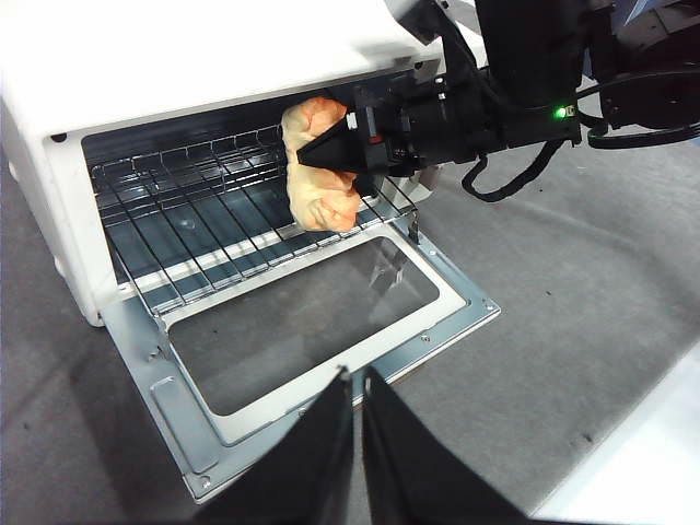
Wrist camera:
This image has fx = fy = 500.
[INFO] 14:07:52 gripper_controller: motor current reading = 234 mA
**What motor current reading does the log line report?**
The log line reports a motor current reading of 234 mA.

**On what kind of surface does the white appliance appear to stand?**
The appliance stands on a plain dark grey surface.

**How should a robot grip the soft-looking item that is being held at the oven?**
Gently, without squeezing it.

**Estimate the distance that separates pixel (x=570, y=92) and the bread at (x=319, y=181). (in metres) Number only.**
0.183

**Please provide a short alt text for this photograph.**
A robotic gripper holds a bread-like item at the rack of an open white toaster oven.

